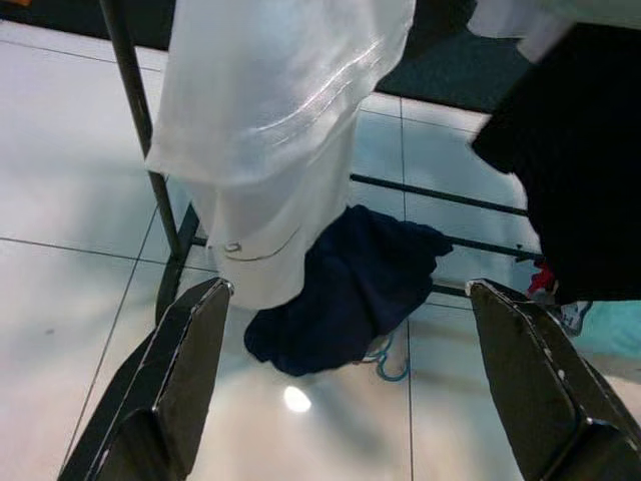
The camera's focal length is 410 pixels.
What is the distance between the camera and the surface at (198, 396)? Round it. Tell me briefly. Somewhere near 8 cm.
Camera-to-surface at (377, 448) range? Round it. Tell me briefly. Somewhere near 71 cm.
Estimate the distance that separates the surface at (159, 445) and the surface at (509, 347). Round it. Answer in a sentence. I'd say 7 cm.
